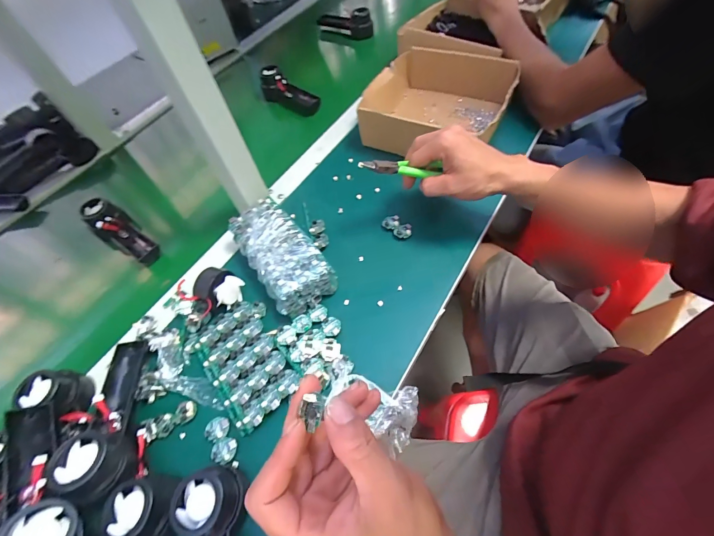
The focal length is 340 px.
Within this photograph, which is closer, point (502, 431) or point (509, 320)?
point (502, 431)

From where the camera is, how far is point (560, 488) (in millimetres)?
318

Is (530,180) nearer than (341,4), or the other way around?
(530,180)

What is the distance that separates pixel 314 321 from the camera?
414 mm

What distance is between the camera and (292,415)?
222 millimetres

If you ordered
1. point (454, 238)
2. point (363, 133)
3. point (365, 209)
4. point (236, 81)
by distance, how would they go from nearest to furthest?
point (454, 238) < point (365, 209) < point (363, 133) < point (236, 81)

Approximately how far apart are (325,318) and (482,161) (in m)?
0.258

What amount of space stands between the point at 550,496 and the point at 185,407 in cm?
39.3

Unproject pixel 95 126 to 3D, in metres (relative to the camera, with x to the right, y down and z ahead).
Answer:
(-0.507, -0.274, 0.653)

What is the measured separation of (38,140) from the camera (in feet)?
2.146

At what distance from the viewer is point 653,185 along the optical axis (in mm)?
378

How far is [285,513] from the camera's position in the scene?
0.188 m

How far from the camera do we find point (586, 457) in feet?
0.943

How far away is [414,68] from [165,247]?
81.2 centimetres

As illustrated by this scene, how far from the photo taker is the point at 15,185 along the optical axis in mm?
630

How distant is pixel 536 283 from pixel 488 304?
94 mm

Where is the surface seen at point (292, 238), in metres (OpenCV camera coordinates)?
(-0.084, -0.038, 0.440)

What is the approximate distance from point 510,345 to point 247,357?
421 mm

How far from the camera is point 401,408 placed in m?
0.354

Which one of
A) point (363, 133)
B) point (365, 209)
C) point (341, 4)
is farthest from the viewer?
point (341, 4)

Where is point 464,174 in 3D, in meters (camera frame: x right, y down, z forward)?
(0.121, -0.105, 0.379)

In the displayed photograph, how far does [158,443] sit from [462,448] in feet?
1.303

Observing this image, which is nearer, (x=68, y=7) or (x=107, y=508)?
(x=107, y=508)
